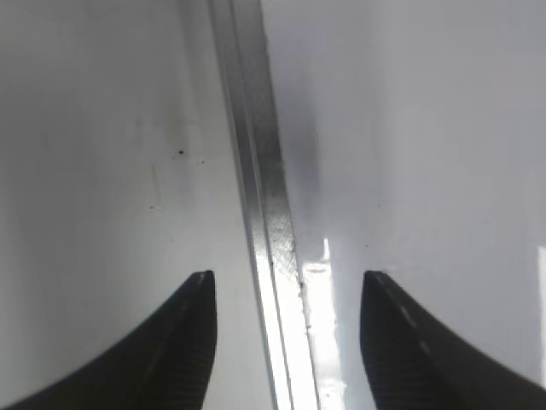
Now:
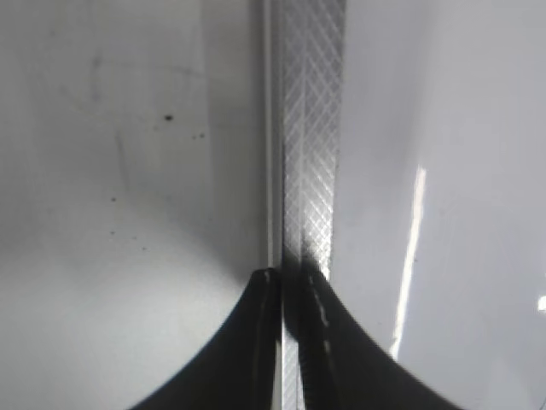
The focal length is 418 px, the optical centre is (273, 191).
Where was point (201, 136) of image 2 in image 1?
[202, 162]
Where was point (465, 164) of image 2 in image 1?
[395, 168]
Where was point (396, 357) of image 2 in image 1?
hidden
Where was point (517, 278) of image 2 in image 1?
[476, 266]
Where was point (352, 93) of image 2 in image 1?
[295, 123]
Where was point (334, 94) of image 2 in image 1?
[278, 123]
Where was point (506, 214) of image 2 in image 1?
[445, 208]
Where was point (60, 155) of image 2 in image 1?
[116, 176]
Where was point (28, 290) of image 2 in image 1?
[97, 268]
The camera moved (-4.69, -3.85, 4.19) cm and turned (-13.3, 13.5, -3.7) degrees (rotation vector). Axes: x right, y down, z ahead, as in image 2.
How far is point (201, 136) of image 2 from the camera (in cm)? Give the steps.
Match in image 1: (202, 162)
Lens distortion: small
Without the rotation = (202, 162) rotated by (13.3, -13.5, 3.7) degrees = (93, 46)
Parallax in x = 93 − 201 = -108 px
Pixels from centre = 93 − 273 = -180 px
Depth = (focal length × move right − pixels from centre × move ahead) ÷ parallax = (418 × (-4.69) − (-180) × 4.19) ÷ (-108) = (-1960.42 − (-754.2)) ÷ (-108) = -1206.22 ÷ (-108) = 11.2 cm
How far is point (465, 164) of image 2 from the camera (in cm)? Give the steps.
Match in image 1: (395, 168)
Lens distortion: small
Without the rotation = (395, 168) rotated by (13.3, -13.5, 3.7) degrees = (300, 75)
Parallax in x = 300 − 465 = -165 px
Pixels from centre = 300 − 273 = 27 px
Depth = (focal length × move right − pixels from centre × move ahead) ÷ parallax = (418 × (-4.69) − 27 × 4.19) ÷ (-165) = (-1960.42 − 113.13) ÷ (-165) = -2073.55 ÷ (-165) = 12.6 cm
